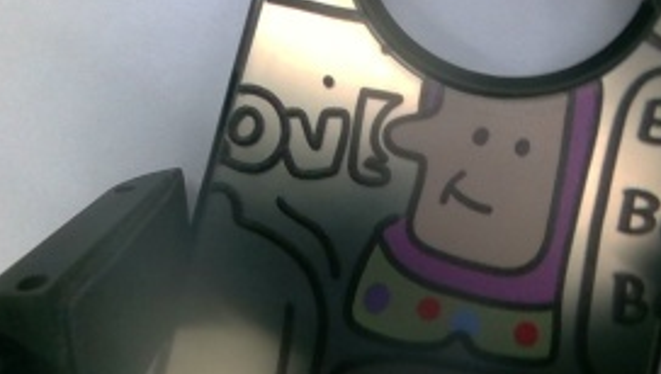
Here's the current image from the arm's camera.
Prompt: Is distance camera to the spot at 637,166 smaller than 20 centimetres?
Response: Yep

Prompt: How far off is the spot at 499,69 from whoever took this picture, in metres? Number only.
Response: 0.093

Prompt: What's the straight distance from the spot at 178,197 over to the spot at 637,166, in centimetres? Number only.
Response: 7.4

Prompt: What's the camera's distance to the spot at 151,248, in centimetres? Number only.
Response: 7.8

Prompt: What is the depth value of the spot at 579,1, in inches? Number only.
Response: 3.6

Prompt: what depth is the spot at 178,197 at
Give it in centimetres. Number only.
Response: 8.5

